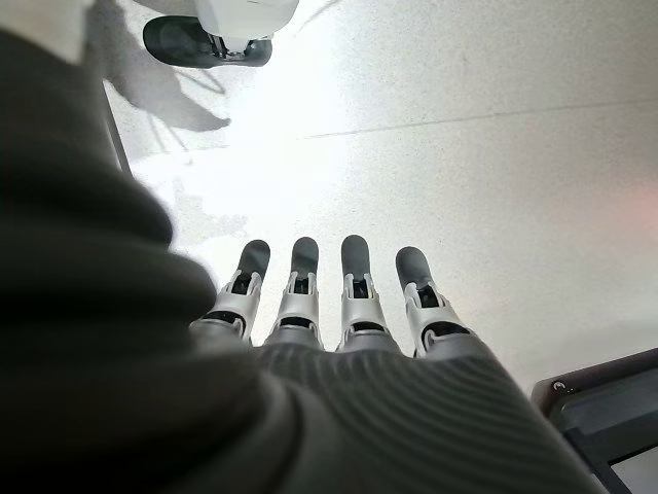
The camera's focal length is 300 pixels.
The actual distance between the pale floor at pixel <494, 154> and the surface at <240, 84> is close to 49.1 centimeters.
The camera sees the pale floor at pixel <494, 154> at a depth of 59.6 centimeters.
Of the surface at <240, 84> and the surface at <511, 336>, the one nearer the lens is the surface at <240, 84>.
The depth of the surface at <489, 65> is 53.8 centimeters.
